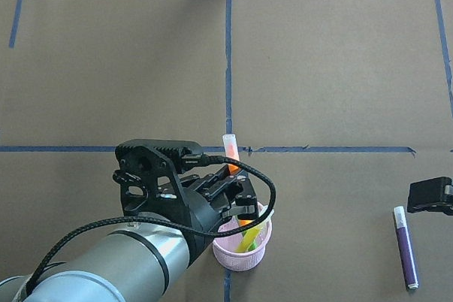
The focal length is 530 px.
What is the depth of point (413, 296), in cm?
81.2
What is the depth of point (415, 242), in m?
0.84
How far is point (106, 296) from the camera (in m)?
0.41
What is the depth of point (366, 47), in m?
0.97
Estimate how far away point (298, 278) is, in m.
0.82
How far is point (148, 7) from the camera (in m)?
1.00
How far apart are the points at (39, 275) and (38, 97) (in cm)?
57.0
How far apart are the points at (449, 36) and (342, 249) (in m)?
0.47
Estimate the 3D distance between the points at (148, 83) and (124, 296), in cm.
60.8
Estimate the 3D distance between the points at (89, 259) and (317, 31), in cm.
72.4
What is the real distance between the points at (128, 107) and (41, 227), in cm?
25.5
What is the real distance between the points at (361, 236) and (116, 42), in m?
0.57
